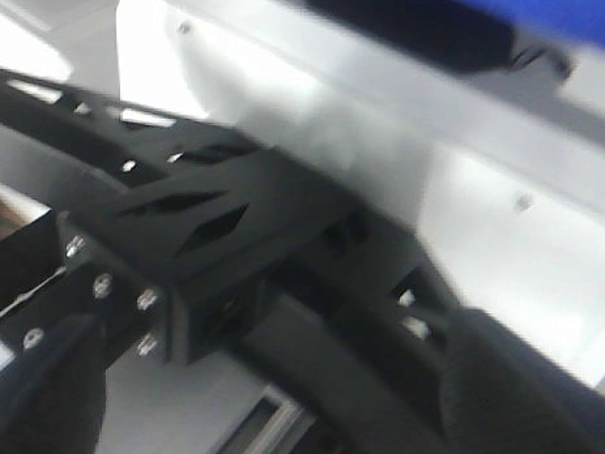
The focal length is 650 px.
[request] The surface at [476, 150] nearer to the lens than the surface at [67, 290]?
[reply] no
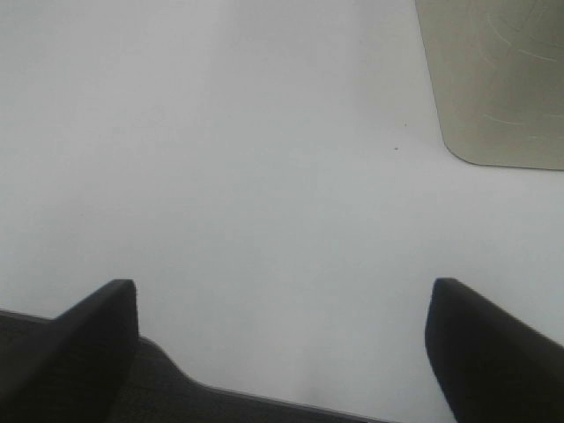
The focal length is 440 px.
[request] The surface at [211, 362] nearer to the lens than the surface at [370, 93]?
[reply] yes
